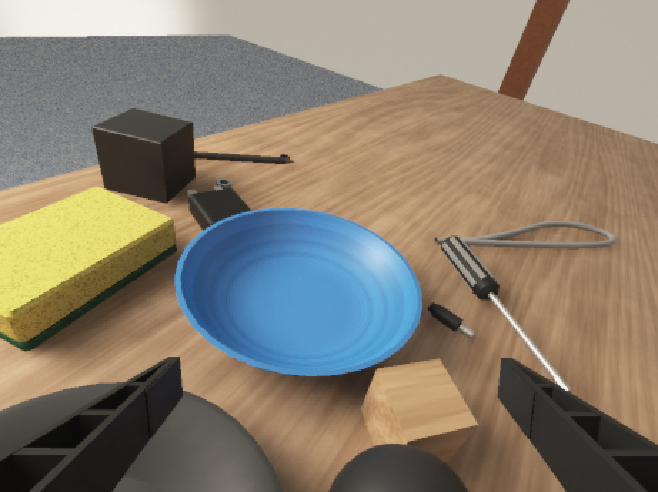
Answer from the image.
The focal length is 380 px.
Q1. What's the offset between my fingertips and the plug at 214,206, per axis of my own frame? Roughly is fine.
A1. left by 10 cm, up by 5 cm, forward by 17 cm

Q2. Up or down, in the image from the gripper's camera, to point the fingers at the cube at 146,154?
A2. up

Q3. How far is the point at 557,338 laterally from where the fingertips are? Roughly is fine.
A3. right by 16 cm

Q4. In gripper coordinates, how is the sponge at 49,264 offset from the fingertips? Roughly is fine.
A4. left by 15 cm, up by 2 cm, forward by 8 cm

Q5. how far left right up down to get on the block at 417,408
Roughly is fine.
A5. right by 3 cm, down by 3 cm

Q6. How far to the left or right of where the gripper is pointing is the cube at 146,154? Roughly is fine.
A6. left by 15 cm

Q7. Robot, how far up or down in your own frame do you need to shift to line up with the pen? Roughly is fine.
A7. up by 9 cm

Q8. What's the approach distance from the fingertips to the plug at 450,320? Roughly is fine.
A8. 12 cm

